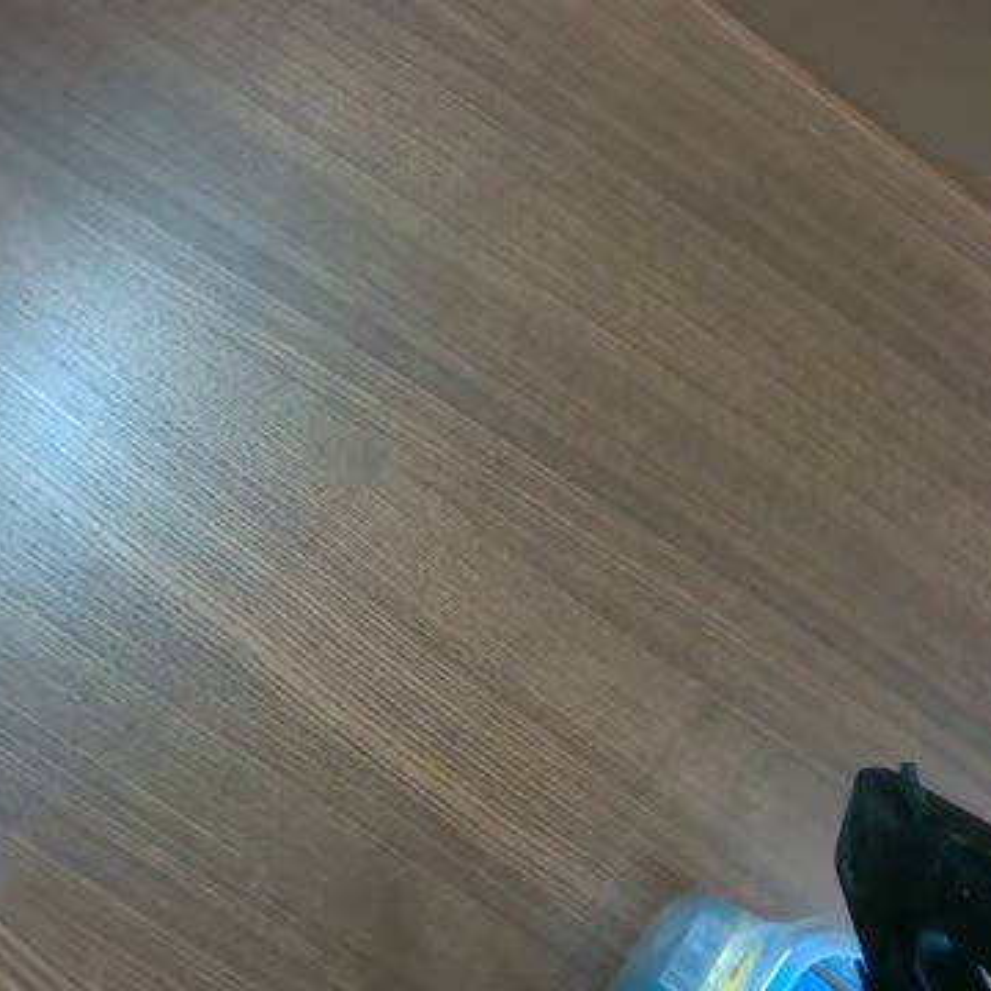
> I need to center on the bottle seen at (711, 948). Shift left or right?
right
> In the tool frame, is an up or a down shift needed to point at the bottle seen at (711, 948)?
down
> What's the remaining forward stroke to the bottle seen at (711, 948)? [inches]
about 6.2 in
